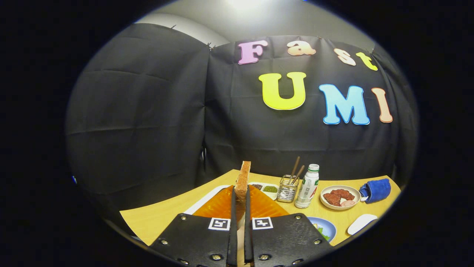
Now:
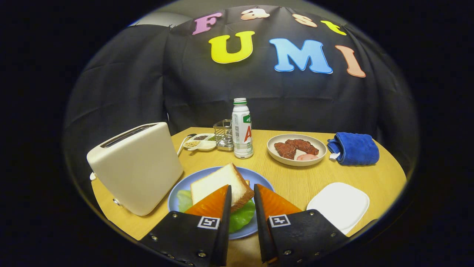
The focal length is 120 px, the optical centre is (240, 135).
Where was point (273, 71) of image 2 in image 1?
[321, 123]
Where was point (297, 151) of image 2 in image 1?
[341, 199]
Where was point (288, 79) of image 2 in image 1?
[334, 131]
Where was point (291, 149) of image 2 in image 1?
[338, 198]
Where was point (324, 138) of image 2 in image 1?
[358, 186]
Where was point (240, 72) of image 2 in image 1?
[294, 121]
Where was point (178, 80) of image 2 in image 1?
[224, 118]
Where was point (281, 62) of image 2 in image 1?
[330, 113]
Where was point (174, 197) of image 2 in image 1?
hidden
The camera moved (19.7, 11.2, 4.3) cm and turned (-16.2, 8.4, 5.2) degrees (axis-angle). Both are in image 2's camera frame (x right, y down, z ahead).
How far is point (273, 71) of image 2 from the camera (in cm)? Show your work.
In image 1: (321, 123)
Lens distortion: too large to triangulate
Depth ≈ 53.3 cm
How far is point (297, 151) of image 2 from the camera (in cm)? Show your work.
In image 1: (341, 199)
Lens distortion: too large to triangulate
Depth ≈ 35.6 cm
